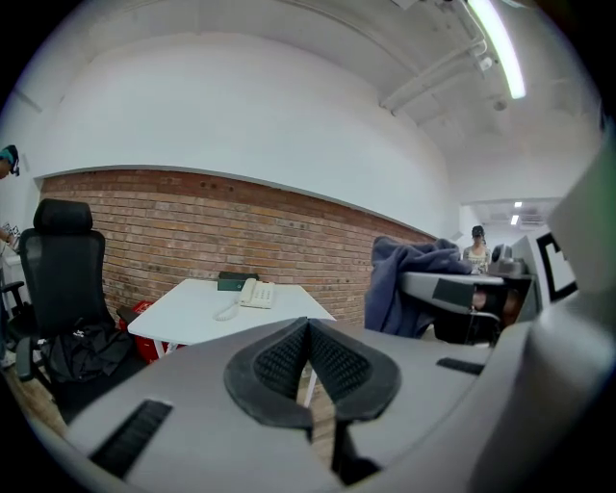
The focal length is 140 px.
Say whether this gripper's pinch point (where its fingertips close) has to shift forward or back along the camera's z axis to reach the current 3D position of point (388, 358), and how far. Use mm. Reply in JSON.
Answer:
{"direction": "back", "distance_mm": 58}

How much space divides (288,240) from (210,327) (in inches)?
29.37

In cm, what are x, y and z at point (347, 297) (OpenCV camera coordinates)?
(37.3, 47.6, 130.1)

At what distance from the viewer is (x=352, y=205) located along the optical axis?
44.10 inches

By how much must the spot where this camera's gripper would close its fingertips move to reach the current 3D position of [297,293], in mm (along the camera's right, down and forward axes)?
(-77, 254, 819)

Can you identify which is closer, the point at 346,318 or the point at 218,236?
the point at 218,236

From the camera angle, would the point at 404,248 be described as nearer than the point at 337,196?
Yes

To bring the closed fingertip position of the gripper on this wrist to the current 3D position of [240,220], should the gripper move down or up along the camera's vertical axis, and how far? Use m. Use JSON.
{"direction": "up", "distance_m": 0.225}

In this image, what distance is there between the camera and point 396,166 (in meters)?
1.298

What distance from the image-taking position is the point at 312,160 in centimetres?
93.5

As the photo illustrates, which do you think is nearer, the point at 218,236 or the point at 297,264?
the point at 218,236

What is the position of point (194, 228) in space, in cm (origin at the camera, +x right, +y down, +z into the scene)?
(-73.6, -11.6, 80.1)

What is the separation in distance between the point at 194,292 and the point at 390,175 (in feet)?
5.981

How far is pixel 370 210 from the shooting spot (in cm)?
117.3

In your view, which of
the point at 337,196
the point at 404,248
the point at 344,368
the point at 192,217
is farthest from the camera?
the point at 337,196

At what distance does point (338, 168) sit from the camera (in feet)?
3.344

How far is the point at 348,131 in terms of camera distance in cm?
104.2

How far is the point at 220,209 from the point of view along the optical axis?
859 mm

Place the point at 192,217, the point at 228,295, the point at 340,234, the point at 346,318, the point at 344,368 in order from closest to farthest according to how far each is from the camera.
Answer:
the point at 344,368, the point at 228,295, the point at 192,217, the point at 340,234, the point at 346,318

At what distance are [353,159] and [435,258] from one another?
1239mm

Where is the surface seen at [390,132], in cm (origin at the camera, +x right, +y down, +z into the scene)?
(92.4, -129.1, 126.1)

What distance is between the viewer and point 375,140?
116.9 centimetres

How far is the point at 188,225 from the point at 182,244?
0.126 meters

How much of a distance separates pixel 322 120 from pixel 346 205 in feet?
2.370

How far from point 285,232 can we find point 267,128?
28.98 inches

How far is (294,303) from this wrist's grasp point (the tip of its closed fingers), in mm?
697

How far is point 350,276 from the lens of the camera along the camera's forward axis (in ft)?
4.259
